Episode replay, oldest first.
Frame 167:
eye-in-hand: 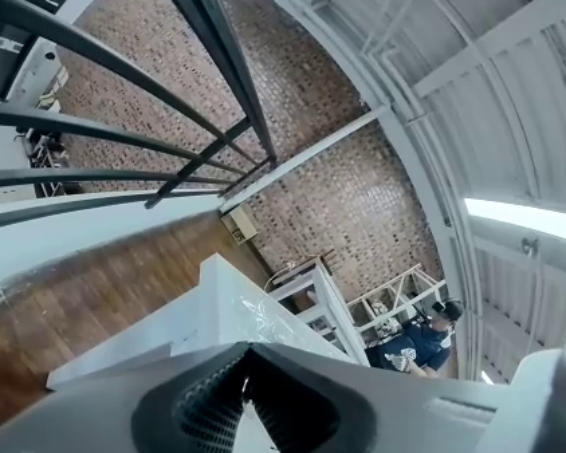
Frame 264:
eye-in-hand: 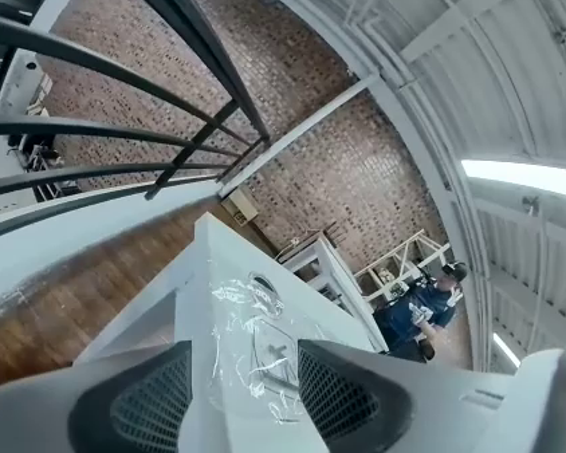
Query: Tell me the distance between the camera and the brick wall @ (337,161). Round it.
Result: 9ft.
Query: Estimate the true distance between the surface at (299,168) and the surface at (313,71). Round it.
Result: 4ft.
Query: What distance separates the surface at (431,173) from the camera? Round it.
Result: 8ft.
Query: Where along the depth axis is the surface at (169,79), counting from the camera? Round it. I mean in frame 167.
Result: 8ft.
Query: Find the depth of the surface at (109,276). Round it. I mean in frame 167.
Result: 2ft.
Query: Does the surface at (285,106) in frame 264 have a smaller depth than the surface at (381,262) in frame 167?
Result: Yep.
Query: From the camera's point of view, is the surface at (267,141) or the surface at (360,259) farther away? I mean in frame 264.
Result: The surface at (360,259).
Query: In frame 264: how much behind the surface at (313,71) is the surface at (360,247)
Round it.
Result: 2ft.
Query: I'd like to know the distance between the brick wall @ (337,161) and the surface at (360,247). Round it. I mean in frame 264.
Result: 4ft.
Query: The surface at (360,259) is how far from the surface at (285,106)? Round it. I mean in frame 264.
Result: 8ft.
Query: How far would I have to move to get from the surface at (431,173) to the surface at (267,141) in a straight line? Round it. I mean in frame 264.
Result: 7ft.
